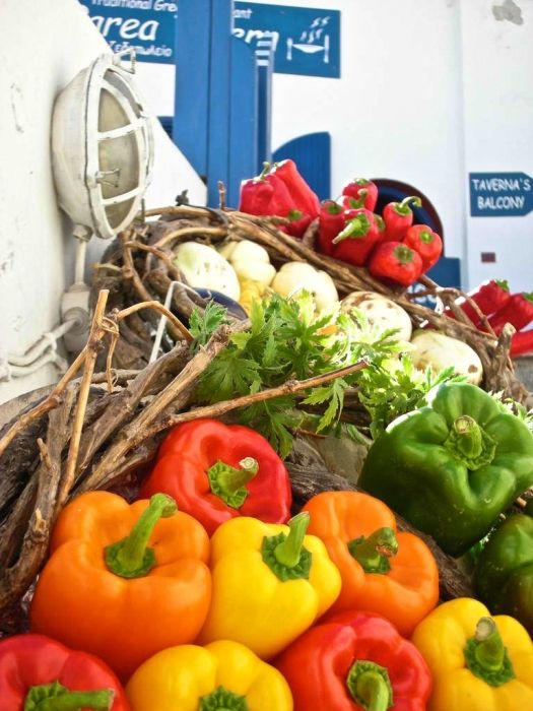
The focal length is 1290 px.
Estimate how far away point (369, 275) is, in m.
1.580
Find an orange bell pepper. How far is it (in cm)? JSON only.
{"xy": [124, 579], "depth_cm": 72.3}
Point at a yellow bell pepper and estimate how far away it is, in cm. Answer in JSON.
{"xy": [267, 583], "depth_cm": 73.4}
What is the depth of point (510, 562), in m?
0.850
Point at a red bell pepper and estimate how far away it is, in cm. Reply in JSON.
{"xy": [220, 474], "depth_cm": 80.6}
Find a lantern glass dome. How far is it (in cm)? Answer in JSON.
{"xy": [101, 146], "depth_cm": 134.2}
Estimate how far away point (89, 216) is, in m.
1.342
